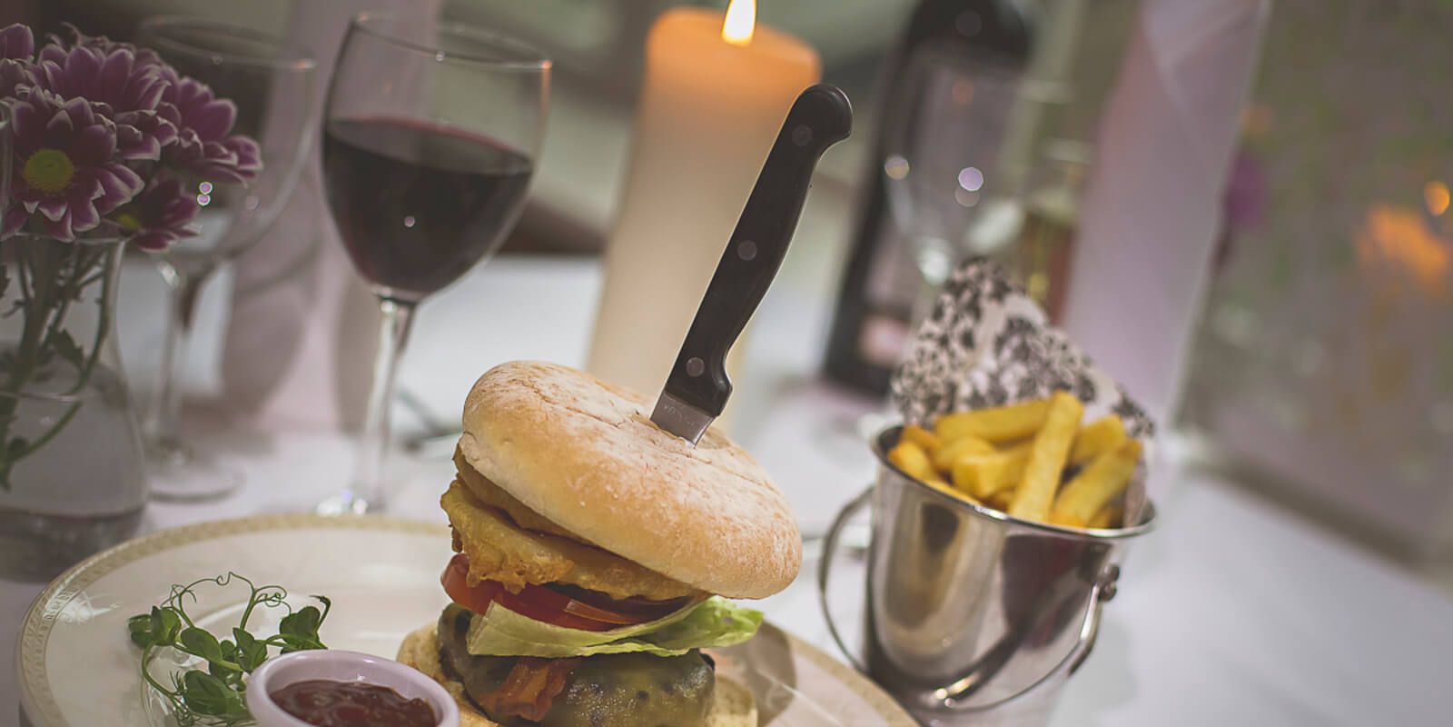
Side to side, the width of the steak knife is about 1.7 centimetres.
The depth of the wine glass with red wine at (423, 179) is 60.9 centimetres.
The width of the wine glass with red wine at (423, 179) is 7.6 centimetres.
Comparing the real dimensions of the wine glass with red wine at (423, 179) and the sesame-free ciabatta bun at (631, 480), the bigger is the wine glass with red wine.
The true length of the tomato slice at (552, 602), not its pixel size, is 7.6 centimetres.
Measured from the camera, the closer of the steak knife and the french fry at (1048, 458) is the steak knife.
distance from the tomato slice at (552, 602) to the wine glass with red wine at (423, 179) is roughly 17.7 centimetres
